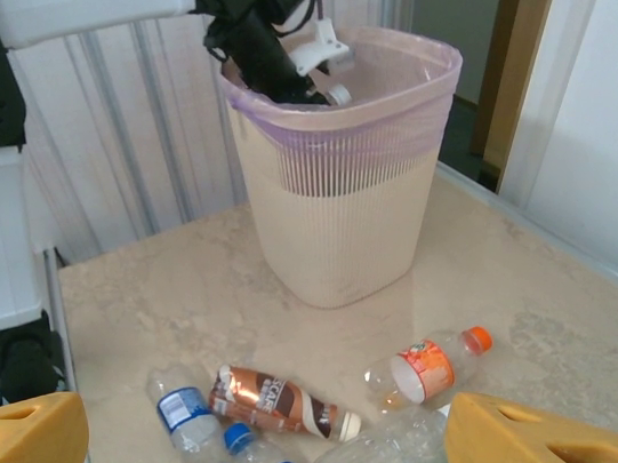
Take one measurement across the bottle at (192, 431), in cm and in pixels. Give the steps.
True size ≈ 5.0 cm
Edges: (173, 442), (216, 419)
Size in the image = √((216 - 173)² + (442 - 419)²) = 49 px
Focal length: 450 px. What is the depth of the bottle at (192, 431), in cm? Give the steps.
Depth = focal length × true size / size in the image = 450 × 5.0 / 49 = 45.9 cm
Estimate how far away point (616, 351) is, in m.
0.53
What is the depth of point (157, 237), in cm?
81.0
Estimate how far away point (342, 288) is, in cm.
61.0
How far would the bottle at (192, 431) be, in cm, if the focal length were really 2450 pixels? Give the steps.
Depth = focal length × true size / size in the image = 2450 × 5.0 / 49 = 250.0 cm
